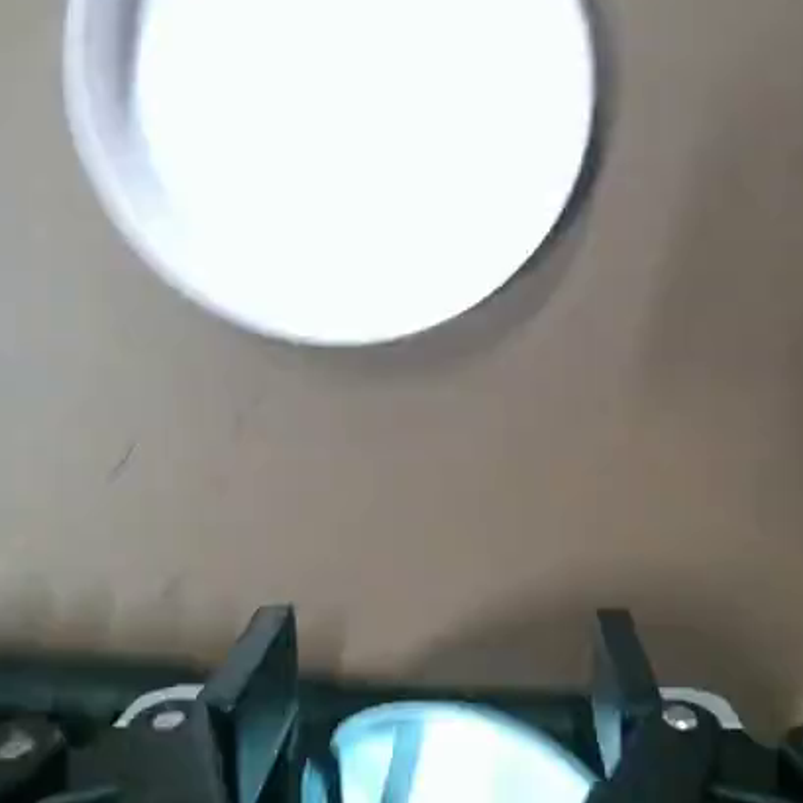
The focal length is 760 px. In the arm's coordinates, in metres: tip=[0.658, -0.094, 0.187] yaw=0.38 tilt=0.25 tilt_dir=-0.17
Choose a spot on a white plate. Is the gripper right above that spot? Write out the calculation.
White plate: at (328, 103)
Where the gripper would land: (381, 398)
Offset right in the picture ≈ -0.015 m
Offset up in the picture ≈ 0.120 m
Picture right, in the arm's axes = (cos(yaw), sin(yaw)) = (cos(0.38), sin(0.38)) = (0.929, 0.371)
Picture up, in the arm's axes = (-sin(yaw), cos(yaw)) = (-0.371, 0.929)
Move = offset right × picture right + offset up × picture up = -0.015 × (0.929, 0.371) + 0.120 × (-0.371, 0.929) = (-0.058, 0.106) m
New position = tip + move = (0.658, -0.094) + (-0.058, 0.106) = (0.600, 0.012) m
Distance to move = √((-0.058)² + 0.106²) = 0.121 m
Lined up (within 0.02 m)? 0.121 ≥ 0.02, so no
